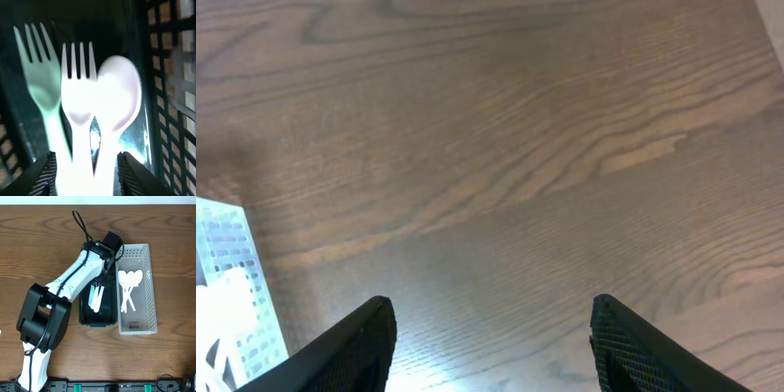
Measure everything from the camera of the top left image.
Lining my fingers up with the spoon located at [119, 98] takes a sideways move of 23 mm right.
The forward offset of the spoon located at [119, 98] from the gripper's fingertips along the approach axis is 31 mm.
